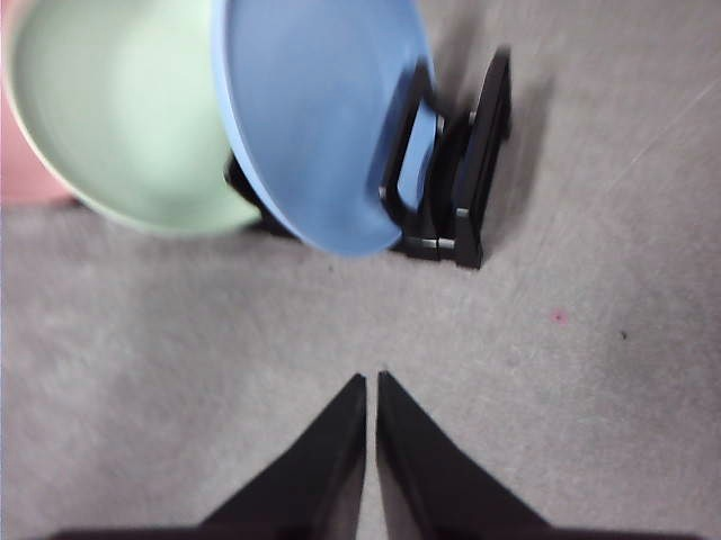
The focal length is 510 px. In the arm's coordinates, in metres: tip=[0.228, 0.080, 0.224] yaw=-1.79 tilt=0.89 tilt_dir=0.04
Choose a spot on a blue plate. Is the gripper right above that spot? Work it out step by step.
Blue plate: pixel (317, 113)
Spot straight below the gripper: (473, 474)
Gap right in the image ≈ -0.059 m
Gap up in the image ≈ 0.187 m
Image right, in the arm's axes = (cos(yaw), sin(yaw)) = (cos(-1.79), sin(-1.79)) = (-0.217, -0.976)
Image up, in the arm's axes = (-sin(yaw), cos(yaw)) = (0.976, -0.217)
Move = gap right · image right + gap up · image up = -0.059 · (-0.217, -0.976) + 0.187 · (0.976, -0.217) = (0.195, 0.017) m
Target = tip + move = (0.228, 0.080) + (0.195, 0.017) = (0.423, 0.097) m
Length of the move = √(0.195² + 0.017²) = 0.196 m
Lined up (within 0.02 m)? 0.196 ≥ 0.02, so no
